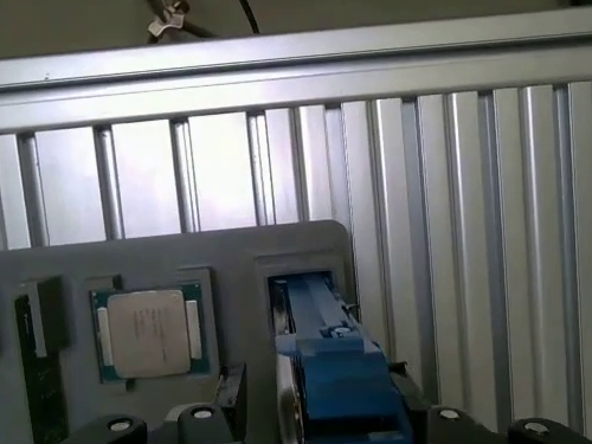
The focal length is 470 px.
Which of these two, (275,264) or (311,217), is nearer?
(275,264)

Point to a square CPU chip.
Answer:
[149,330]

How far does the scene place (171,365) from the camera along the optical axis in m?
0.221

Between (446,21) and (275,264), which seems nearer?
(275,264)

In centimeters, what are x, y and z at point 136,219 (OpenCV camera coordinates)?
(-8.3, -0.1, 23.8)

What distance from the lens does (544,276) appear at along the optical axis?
25.3 centimetres

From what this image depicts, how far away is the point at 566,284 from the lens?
10.00 inches

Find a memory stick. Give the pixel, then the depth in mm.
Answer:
(44, 381), 217 mm

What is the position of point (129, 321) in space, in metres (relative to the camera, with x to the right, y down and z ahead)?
(-0.080, 0.048, 0.218)

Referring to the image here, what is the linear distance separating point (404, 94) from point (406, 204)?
0.057 metres

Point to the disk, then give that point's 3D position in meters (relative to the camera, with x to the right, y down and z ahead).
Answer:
[342, 388], at (0.010, 0.036, 0.098)

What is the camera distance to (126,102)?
235 millimetres

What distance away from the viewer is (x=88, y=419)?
23.2cm

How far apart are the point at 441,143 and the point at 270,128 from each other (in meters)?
0.090

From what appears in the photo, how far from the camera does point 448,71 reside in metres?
0.245

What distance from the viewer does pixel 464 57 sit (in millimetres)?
248

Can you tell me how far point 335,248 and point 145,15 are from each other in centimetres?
94.0

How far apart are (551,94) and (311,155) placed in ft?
0.427

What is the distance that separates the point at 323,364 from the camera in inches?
4.04
